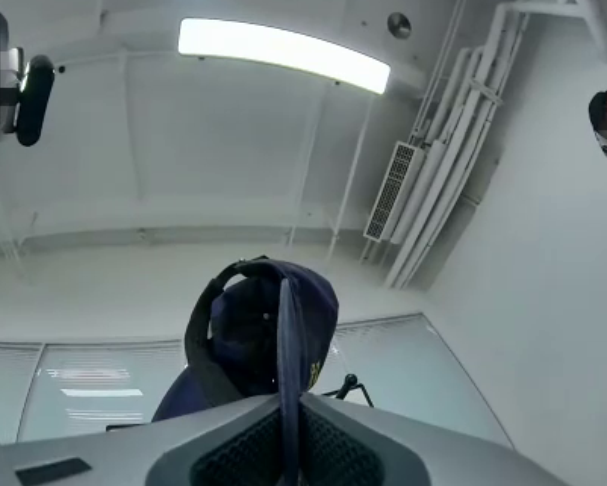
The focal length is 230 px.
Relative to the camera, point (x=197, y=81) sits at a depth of 1.63 m.
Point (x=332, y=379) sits 1.39 m from the camera.
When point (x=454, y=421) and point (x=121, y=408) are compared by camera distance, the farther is point (x=454, y=421).
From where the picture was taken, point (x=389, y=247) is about 2.78 m away.
